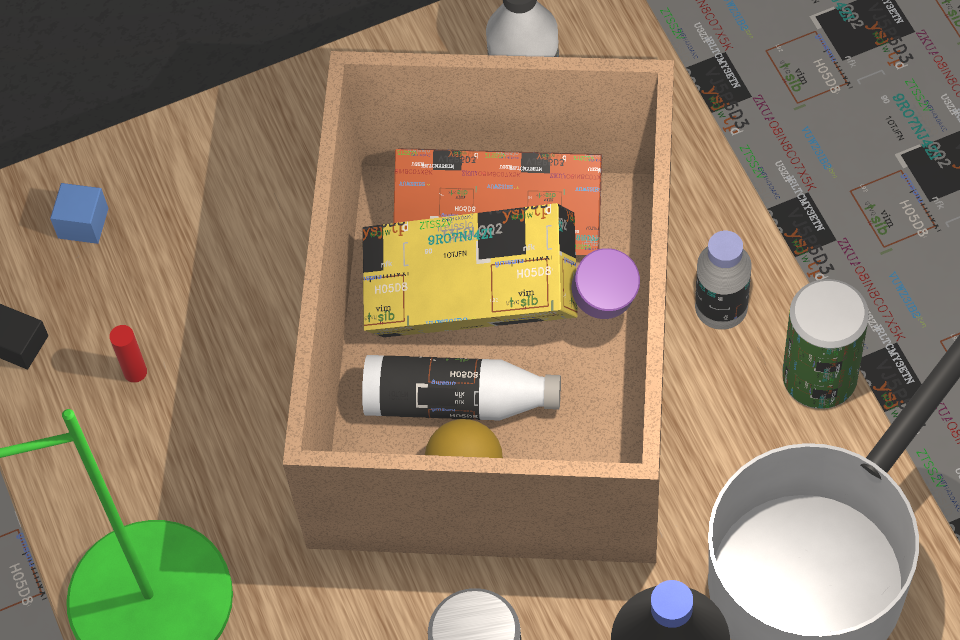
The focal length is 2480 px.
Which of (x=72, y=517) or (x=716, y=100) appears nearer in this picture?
(x=72, y=517)

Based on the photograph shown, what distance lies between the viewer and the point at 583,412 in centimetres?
217.9

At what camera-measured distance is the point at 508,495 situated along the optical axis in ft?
6.587

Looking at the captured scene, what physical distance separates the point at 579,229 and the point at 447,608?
0.405 meters

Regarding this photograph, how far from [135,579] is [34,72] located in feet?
1.905

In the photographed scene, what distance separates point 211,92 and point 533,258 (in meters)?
0.418

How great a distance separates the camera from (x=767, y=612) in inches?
81.88

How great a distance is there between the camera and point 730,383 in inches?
86.16

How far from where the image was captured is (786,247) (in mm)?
2251

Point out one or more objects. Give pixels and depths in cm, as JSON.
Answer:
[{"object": "cylinder", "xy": [128, 353], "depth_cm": 217.2}, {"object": "box", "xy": [469, 271], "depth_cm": 215.1}]

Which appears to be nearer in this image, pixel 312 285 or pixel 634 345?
pixel 312 285

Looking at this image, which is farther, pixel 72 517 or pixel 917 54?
pixel 917 54

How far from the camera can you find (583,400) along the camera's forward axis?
2.185m

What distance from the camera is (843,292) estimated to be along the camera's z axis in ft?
6.848

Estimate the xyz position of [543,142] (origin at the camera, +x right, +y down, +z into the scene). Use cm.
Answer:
(5.8, -16.1, 225.7)

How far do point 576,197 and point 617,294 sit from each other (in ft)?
0.459

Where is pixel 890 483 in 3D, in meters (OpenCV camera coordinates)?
(0.337, 0.134, 2.034)

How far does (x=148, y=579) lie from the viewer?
2.113 m
